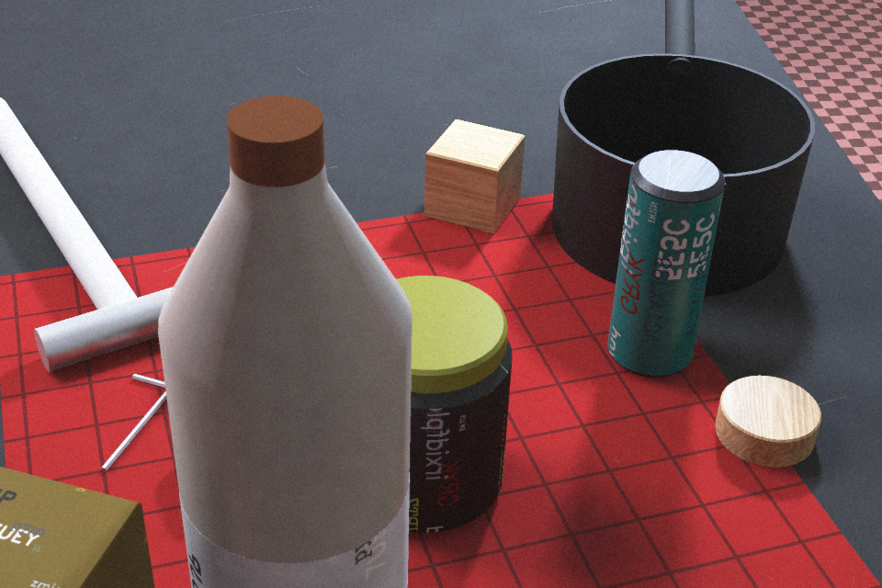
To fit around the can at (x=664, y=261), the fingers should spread 5.2 centimetres.
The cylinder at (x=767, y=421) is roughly 5.5 centimetres across.
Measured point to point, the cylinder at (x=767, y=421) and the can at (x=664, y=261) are 10.7 centimetres apart.
